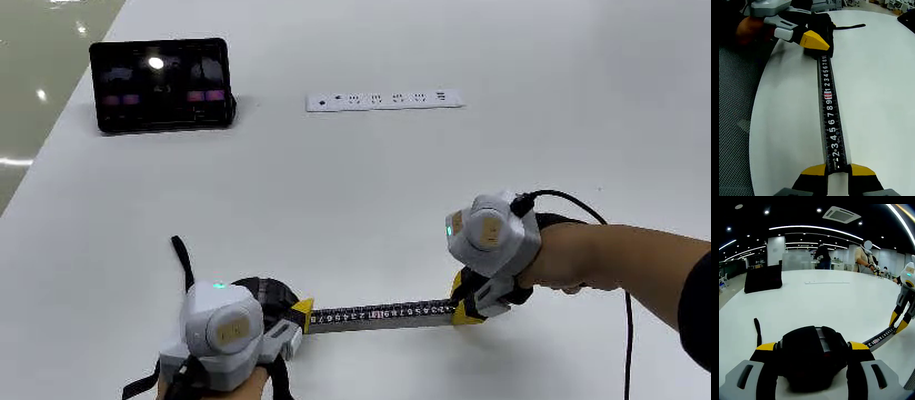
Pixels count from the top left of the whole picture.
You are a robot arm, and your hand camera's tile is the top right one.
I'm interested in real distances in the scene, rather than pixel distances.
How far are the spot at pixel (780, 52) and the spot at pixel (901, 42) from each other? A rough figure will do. 33 centimetres
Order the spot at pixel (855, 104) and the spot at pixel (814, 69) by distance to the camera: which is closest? The spot at pixel (855, 104)
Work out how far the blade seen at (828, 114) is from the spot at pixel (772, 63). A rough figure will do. 20 centimetres
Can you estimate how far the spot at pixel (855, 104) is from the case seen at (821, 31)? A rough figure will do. 16 centimetres
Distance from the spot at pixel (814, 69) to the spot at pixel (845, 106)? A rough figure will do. 9 centimetres
